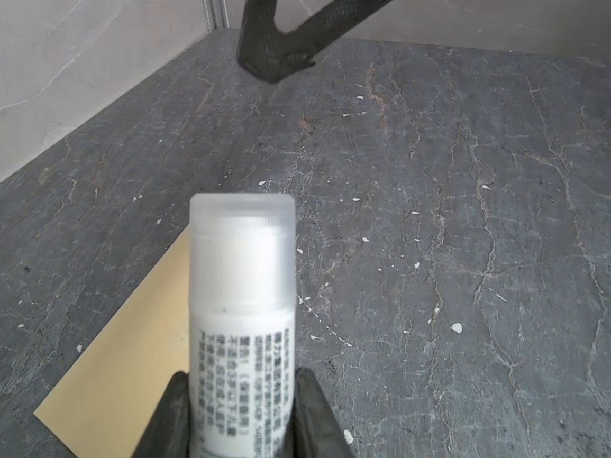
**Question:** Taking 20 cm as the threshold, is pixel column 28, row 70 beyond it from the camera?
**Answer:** Yes.

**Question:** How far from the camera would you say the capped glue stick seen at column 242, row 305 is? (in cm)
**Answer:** Approximately 7.3 cm.

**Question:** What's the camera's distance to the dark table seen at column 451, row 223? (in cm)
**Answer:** That's 36.0 cm.

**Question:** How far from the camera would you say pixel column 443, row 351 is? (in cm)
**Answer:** Roughly 28.5 cm.

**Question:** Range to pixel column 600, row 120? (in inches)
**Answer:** 17.8 in.

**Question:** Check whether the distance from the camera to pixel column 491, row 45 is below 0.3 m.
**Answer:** No.

